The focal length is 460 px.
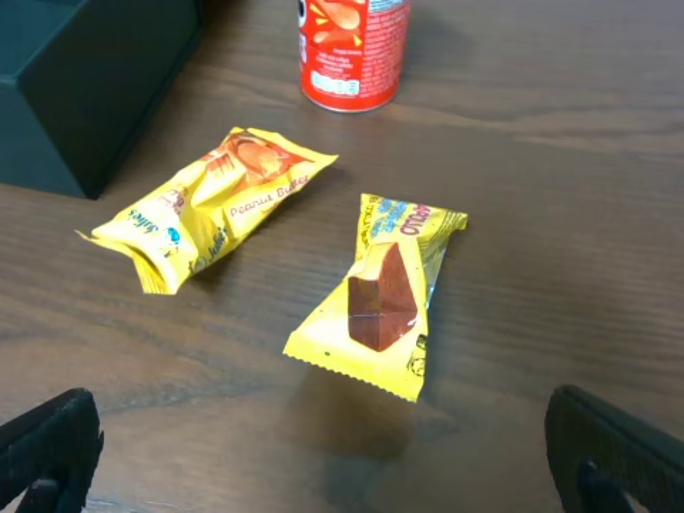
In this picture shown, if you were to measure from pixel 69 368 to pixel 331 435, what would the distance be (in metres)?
0.12

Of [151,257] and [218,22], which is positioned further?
[218,22]

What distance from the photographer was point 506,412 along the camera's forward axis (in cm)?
20.0

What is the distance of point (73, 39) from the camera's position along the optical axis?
0.21 metres

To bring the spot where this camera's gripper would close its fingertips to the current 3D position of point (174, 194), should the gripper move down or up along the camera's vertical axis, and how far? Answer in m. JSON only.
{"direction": "up", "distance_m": 0.063}

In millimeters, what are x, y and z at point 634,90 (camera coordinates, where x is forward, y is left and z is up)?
(325, -200, 114)

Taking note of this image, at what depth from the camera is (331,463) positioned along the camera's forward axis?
185 millimetres

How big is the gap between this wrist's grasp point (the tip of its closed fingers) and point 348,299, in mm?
101

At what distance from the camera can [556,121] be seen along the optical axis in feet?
1.00

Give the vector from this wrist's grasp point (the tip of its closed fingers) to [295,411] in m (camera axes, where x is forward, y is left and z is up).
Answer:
(0.100, 0.014, -0.031)

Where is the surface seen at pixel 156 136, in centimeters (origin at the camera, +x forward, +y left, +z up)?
(28.1, 11.6, 7.5)

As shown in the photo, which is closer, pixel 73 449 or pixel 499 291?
pixel 73 449

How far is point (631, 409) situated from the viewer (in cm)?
20.4

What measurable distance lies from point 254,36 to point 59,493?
33.7 centimetres

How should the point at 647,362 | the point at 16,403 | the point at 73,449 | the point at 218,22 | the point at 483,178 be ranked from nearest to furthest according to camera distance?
the point at 73,449
the point at 16,403
the point at 647,362
the point at 483,178
the point at 218,22

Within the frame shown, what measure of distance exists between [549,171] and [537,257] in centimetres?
6.4

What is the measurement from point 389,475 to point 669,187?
0.758 feet

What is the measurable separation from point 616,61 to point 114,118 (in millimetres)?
345

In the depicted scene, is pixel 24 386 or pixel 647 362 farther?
pixel 647 362

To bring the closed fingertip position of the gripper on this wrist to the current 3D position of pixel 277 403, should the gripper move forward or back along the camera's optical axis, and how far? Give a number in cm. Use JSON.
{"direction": "forward", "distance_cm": 10.1}

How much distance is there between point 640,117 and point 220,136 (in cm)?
27.2

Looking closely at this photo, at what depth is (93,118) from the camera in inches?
9.22

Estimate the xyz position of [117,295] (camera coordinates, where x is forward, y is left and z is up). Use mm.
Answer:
(220, 110, -19)

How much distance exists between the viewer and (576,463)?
0.09 meters

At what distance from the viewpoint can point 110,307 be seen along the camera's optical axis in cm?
21.6

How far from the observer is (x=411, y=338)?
0.594 feet

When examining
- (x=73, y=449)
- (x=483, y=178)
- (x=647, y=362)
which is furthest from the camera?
(x=483, y=178)
